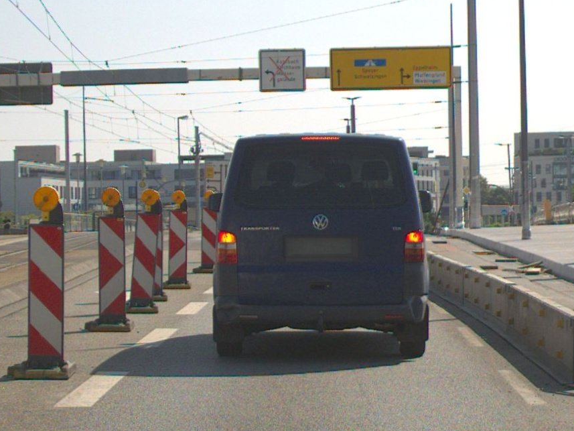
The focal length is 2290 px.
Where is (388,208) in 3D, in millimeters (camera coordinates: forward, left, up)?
(19081, -845, 58)

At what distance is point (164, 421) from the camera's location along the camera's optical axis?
1470cm

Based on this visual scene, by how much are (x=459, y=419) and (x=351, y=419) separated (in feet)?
2.36

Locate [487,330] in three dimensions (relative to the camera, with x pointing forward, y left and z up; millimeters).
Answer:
(23968, -2094, -1194)

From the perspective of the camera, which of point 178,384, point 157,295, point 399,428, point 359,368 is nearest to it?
point 399,428

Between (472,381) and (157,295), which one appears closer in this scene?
(472,381)

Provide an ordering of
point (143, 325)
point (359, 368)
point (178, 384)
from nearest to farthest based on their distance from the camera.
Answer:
point (178, 384) → point (359, 368) → point (143, 325)

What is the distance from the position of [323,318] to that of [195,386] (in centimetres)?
197

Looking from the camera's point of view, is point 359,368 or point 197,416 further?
point 359,368

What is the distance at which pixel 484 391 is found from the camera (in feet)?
55.9

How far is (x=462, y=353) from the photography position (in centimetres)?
2083

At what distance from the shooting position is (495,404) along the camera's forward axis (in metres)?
16.1

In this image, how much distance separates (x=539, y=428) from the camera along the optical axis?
14.4 meters

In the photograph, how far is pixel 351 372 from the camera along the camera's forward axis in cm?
1877

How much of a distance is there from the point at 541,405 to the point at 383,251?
11.2ft

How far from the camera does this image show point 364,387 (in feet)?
56.9

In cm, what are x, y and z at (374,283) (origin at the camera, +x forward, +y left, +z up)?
(1903, -72, -57)

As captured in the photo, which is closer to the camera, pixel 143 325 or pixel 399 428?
pixel 399 428

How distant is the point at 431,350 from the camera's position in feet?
64.1

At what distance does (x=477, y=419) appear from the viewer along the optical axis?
49.1ft

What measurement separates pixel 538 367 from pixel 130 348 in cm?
420

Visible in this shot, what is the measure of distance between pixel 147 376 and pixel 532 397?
3.29 metres

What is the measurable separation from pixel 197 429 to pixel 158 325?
10.9 metres
